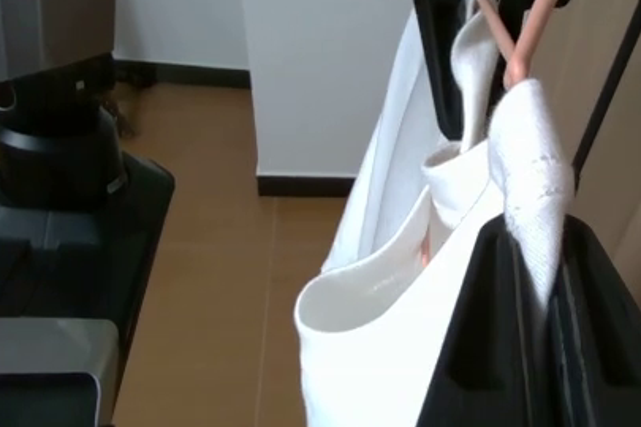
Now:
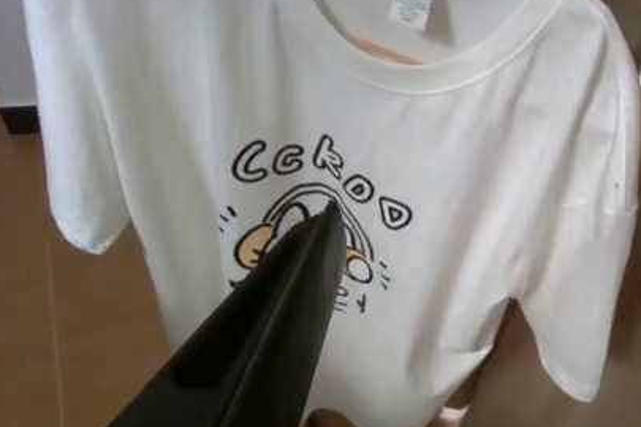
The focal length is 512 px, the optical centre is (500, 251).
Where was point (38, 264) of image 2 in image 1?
[257, 306]
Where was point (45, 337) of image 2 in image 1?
[250, 370]
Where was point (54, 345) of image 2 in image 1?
[256, 379]
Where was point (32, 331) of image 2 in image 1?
[243, 362]
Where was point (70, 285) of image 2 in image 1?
[276, 328]
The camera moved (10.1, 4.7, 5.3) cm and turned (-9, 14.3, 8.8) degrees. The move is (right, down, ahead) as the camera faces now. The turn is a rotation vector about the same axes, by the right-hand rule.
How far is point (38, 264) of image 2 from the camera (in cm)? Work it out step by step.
In image 1: (257, 306)
Lens distortion: too large to triangulate
Estimated depth: about 126.1 cm
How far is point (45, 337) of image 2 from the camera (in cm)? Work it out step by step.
In image 1: (250, 370)
Lens distortion: too large to triangulate
Estimated depth: about 116.6 cm
